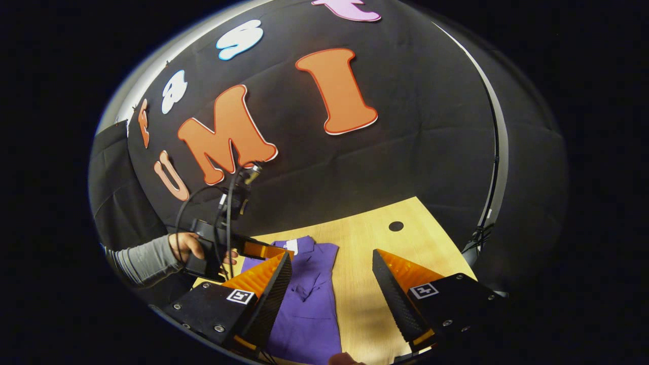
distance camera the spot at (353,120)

around 424 millimetres

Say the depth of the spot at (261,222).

around 693 millimetres

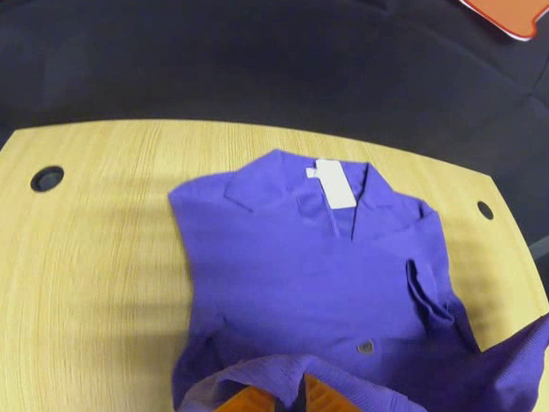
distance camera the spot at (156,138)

around 481 millimetres

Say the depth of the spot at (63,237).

around 341 millimetres

